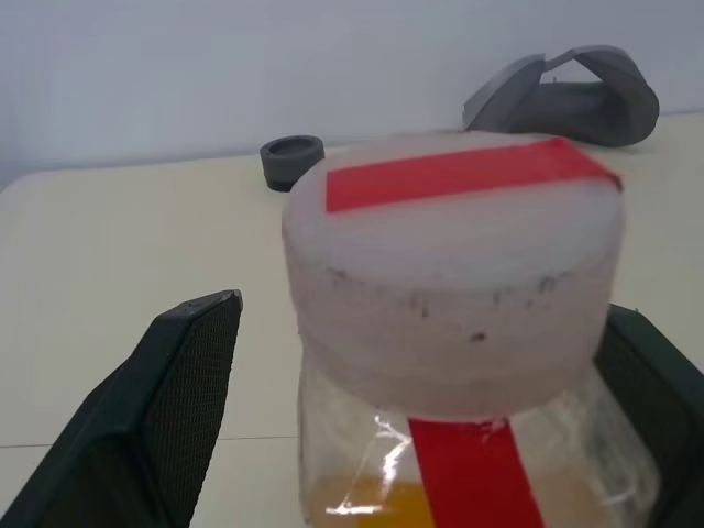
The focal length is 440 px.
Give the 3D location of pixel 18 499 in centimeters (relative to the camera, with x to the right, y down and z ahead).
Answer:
(-4.0, 2.8, 5.2)

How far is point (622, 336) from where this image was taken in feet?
0.241

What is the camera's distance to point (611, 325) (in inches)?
2.90

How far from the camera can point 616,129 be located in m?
0.402

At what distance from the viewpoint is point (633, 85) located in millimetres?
364

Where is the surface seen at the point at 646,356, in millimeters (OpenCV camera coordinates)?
(48, 15, 69)

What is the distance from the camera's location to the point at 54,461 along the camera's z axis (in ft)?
0.182

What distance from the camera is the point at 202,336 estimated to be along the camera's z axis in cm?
7.7

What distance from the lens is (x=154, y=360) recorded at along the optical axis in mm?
66

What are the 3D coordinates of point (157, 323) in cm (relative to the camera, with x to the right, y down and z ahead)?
(-3.3, 1.0, 7.5)

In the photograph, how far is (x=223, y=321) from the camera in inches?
3.50

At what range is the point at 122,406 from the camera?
0.059 m
